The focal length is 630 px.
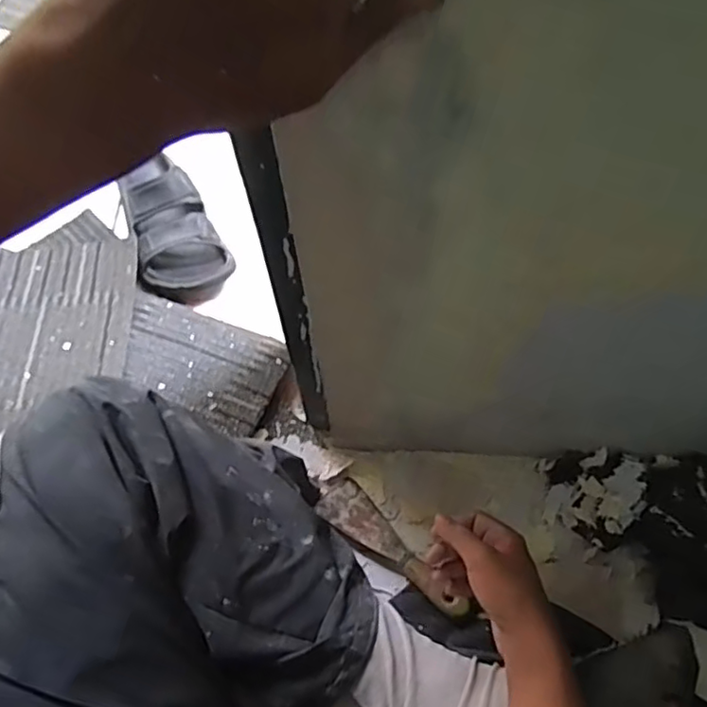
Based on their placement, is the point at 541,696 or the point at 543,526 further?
the point at 543,526

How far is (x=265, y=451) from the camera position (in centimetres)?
66.3

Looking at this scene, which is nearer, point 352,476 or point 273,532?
point 273,532

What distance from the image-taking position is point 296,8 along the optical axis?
23.3 cm

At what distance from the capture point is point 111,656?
1.600 feet

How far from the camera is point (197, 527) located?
1.718 ft

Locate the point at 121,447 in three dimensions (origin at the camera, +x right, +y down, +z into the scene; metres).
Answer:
(-0.190, 0.080, 0.533)

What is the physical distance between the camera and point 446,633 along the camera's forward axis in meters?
0.617

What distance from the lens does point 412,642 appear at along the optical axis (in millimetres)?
514

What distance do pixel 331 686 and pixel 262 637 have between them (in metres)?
0.070

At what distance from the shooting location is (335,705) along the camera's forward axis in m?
0.502

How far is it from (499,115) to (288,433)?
0.484 metres

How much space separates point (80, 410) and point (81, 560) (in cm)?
12.6

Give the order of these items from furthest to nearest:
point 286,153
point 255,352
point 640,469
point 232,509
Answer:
point 255,352 > point 640,469 > point 232,509 > point 286,153

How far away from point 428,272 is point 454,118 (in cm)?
11.3

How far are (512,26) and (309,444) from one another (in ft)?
1.707

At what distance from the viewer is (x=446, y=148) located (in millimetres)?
336

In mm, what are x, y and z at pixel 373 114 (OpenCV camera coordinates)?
(11, -112, 319)

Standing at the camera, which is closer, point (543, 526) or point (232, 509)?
point (232, 509)

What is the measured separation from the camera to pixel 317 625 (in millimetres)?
509

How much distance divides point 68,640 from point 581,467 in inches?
20.60

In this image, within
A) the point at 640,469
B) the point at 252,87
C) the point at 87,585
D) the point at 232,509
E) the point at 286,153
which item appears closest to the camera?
the point at 252,87

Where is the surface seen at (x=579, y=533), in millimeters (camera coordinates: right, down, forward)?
(251, 199, 667)
